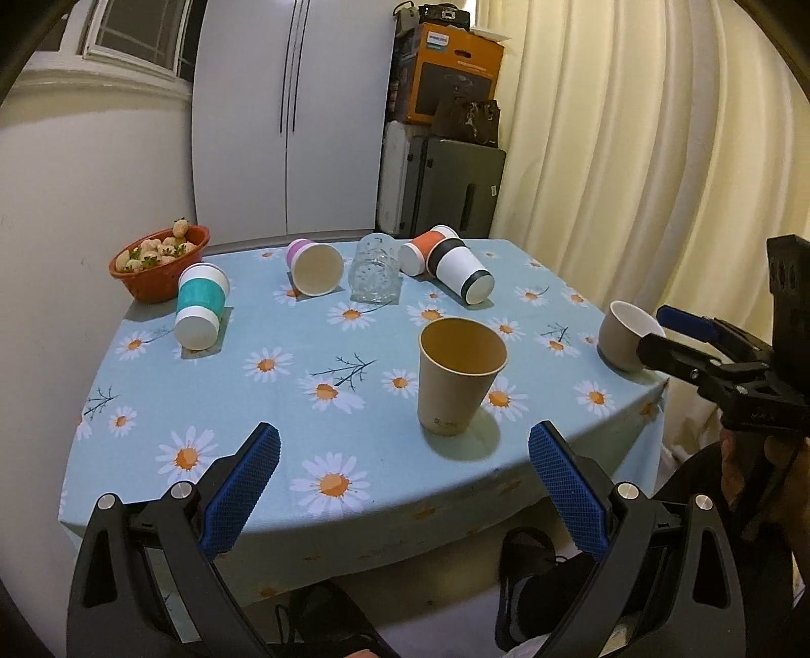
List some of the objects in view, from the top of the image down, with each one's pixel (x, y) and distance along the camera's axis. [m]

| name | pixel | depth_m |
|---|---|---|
| dark gray suitcase | [456, 184] | 1.193 |
| white and orange cup | [413, 254] | 0.472 |
| white and orange cup | [450, 260] | 0.446 |
| white and orange cup | [316, 269] | 0.406 |
| clear glass cup | [374, 277] | 0.410 |
| white and teal cup | [204, 289] | 0.306 |
| white cup | [621, 329] | 0.339 |
| brown paper cup | [461, 359] | 0.275 |
| black shoe | [526, 552] | 0.480 |

